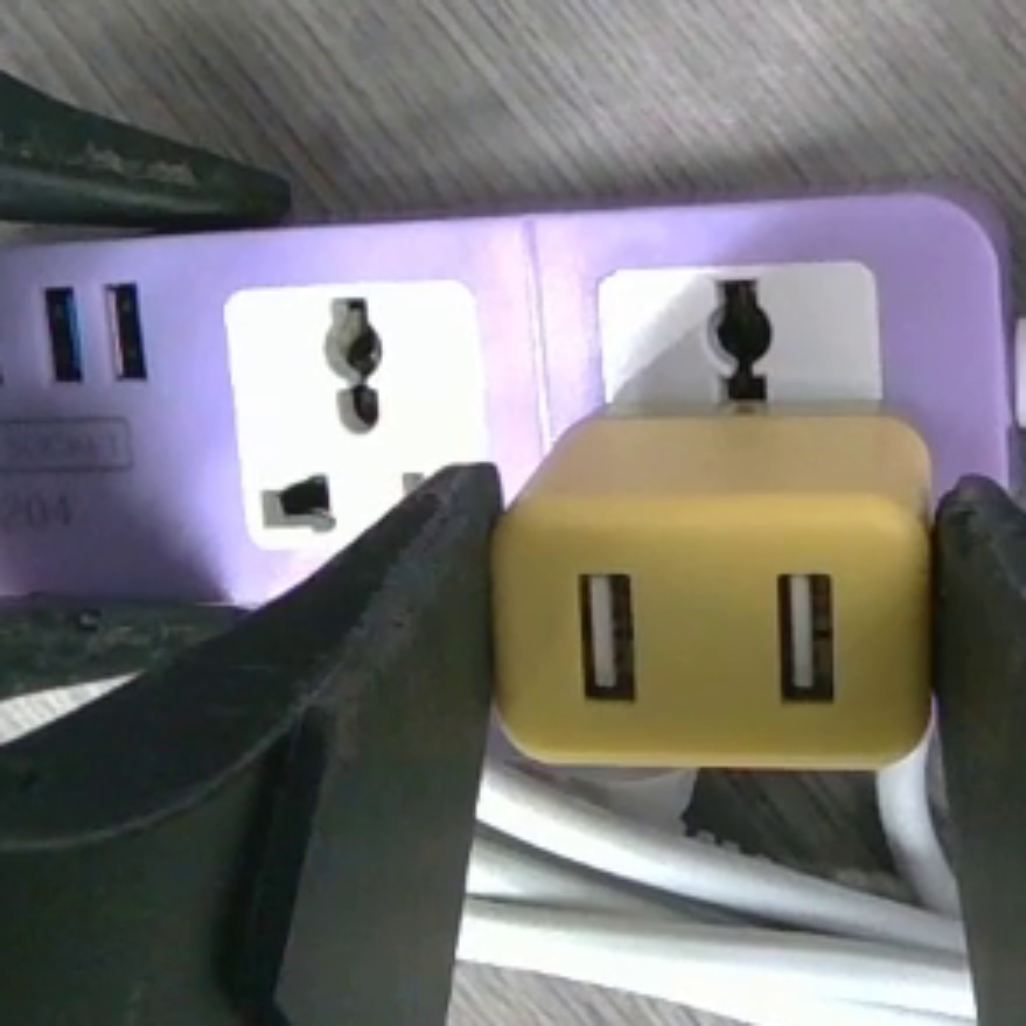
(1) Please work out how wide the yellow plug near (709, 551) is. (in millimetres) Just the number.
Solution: 38
